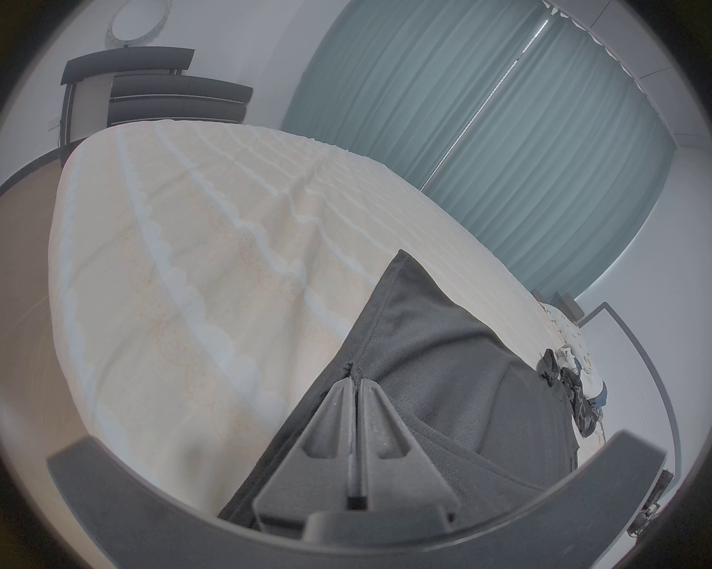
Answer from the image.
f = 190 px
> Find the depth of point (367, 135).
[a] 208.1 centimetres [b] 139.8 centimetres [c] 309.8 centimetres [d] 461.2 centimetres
[b]
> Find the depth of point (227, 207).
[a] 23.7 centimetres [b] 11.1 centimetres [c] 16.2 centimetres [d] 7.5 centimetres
[c]
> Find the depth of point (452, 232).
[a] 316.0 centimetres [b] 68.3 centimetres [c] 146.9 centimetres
[b]
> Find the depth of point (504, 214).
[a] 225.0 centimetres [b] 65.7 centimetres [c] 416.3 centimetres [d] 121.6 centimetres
[d]
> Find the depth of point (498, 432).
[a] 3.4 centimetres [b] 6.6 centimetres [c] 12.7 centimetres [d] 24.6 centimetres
[c]
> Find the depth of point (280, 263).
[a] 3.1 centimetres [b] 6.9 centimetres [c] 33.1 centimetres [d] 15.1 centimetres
[d]
